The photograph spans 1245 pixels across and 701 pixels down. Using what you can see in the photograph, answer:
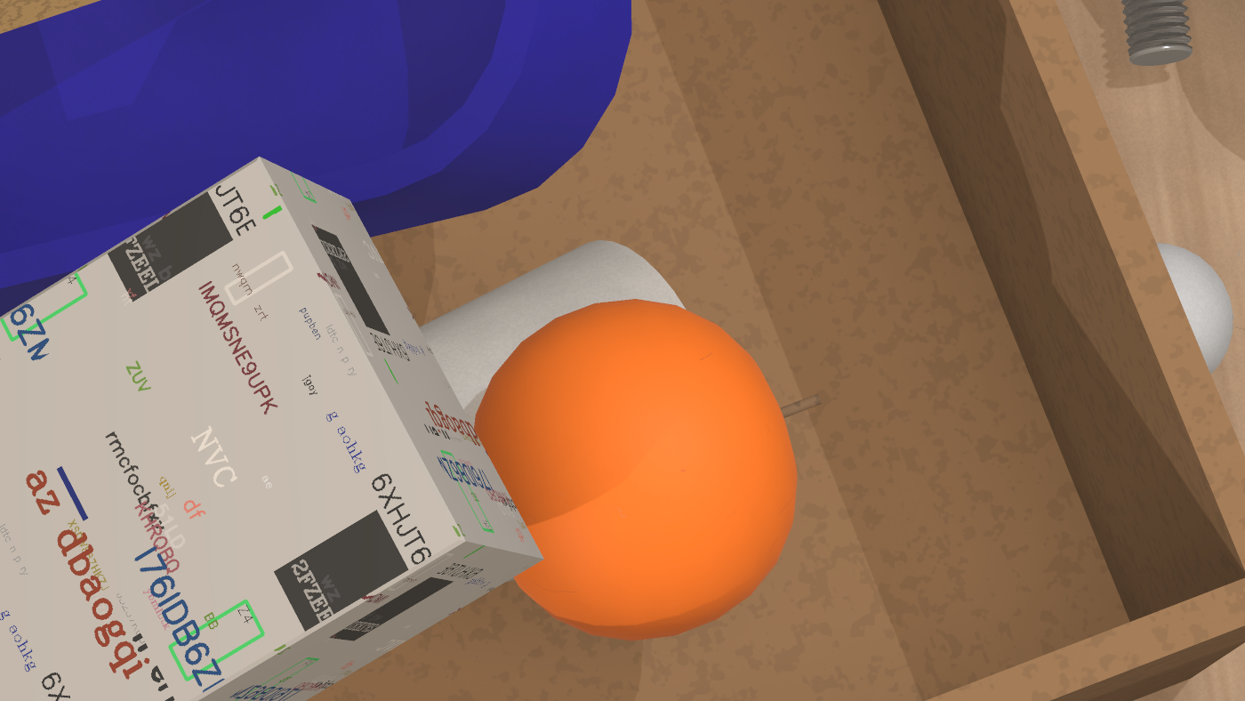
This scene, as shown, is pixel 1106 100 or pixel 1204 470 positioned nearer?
pixel 1204 470

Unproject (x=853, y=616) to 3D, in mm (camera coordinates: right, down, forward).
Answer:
(59, 68, 991)

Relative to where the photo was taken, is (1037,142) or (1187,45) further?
(1187,45)

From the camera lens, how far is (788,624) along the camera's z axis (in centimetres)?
99.1

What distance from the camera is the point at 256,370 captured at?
0.79 m

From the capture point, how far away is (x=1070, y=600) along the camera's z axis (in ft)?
3.25

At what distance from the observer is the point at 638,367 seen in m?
0.85

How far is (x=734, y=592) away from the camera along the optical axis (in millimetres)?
866

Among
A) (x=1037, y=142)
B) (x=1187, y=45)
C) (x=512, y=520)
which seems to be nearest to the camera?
(x=512, y=520)

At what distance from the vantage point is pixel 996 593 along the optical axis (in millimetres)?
992

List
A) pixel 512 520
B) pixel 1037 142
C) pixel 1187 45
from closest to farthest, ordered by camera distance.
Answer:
pixel 512 520 < pixel 1037 142 < pixel 1187 45

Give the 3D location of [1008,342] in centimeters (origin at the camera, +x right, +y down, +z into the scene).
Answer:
(10.0, -0.2, 100.4)

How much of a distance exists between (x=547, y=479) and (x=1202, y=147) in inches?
9.88

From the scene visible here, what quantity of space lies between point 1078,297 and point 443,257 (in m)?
0.19

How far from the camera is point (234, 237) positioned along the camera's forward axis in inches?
31.15

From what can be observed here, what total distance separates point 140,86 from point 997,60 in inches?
8.07

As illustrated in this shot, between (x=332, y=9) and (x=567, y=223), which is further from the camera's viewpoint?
(x=567, y=223)

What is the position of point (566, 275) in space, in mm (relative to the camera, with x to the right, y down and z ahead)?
(-14, -18, 942)

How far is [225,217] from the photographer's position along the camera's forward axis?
79.2 cm

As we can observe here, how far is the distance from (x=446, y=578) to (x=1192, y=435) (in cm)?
16.4

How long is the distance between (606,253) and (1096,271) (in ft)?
0.46

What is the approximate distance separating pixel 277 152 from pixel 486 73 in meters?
0.09

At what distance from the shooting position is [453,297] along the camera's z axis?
3.300 feet
